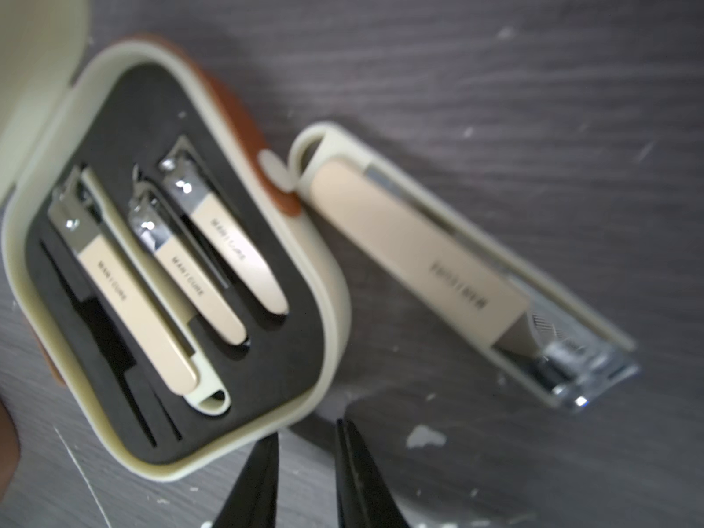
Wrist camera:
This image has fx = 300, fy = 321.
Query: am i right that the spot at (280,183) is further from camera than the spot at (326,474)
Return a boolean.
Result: False
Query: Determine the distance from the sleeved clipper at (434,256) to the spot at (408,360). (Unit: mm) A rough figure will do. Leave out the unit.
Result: 34
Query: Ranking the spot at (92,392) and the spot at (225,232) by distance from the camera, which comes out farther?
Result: spot at (92,392)
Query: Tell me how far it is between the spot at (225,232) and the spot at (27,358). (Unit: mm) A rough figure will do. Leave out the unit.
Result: 159
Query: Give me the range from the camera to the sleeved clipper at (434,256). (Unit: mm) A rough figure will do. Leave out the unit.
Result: 70
